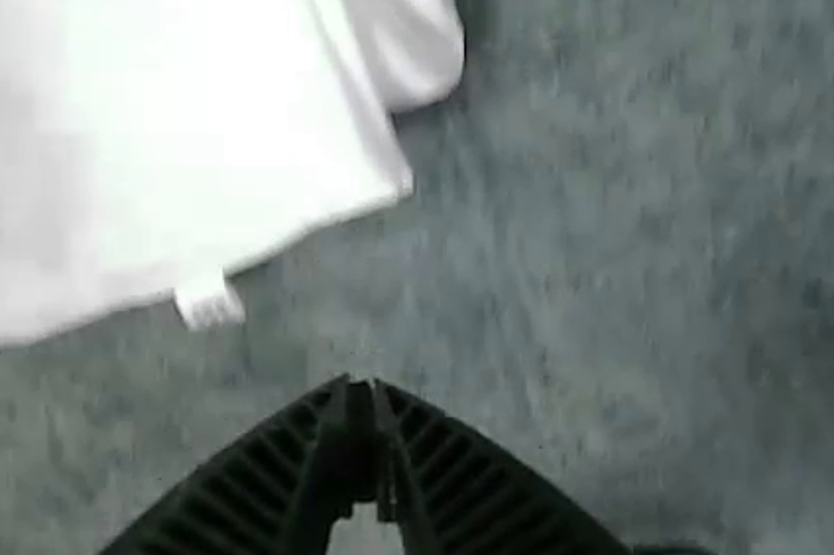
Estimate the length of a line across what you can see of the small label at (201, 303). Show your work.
Physical size ≈ 1.4 cm
Opposite edges: (178, 308), (236, 296)
Size in the image = √((236 − 178)² + (308 − 296)²) = 59 px
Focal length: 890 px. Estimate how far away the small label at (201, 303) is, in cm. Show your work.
Distance = focal length × physical size ÷ size in the image = 890 × 1.4 ÷ 59 = 21.1 cm
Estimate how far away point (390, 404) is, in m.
0.127
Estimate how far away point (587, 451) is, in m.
0.226
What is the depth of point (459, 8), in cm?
18.4
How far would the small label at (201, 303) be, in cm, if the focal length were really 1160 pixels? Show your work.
Distance = focal length × physical size ÷ size in the image = 1160 × 1.4 ÷ 59 = 27.5 cm
